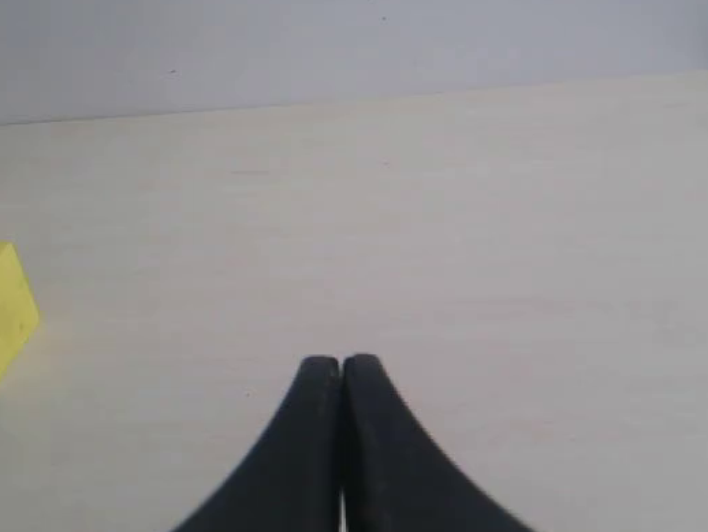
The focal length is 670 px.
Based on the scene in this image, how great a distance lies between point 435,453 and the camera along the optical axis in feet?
0.28

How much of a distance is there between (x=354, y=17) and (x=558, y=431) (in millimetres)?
441

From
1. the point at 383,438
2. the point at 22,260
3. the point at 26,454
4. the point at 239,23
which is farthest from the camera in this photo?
the point at 239,23

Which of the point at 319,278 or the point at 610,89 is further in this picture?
the point at 610,89

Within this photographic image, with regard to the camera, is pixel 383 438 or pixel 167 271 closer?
pixel 383 438

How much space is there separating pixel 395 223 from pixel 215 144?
0.708ft

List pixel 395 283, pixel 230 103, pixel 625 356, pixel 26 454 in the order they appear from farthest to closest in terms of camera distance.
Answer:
pixel 230 103
pixel 395 283
pixel 625 356
pixel 26 454

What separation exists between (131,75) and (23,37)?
4.02 inches

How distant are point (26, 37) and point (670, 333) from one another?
0.60m

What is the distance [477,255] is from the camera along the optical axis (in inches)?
18.19

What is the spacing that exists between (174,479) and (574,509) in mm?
183

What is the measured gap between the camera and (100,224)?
511 mm

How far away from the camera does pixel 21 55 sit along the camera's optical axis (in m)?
0.63

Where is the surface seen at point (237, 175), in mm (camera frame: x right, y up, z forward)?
(-99, 76, 565)

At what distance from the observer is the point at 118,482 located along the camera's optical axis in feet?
1.08

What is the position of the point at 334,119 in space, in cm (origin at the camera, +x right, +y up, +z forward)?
(-1.9, 14.3, 64.9)

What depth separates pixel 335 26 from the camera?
2.086 ft

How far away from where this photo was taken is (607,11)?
25.36 inches

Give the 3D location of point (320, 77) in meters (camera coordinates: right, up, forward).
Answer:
(-0.034, 0.190, 0.665)

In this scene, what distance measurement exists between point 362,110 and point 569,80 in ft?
0.70

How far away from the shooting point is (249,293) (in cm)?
43.8

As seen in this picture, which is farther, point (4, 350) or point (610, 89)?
point (610, 89)

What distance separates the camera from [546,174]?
0.55 m
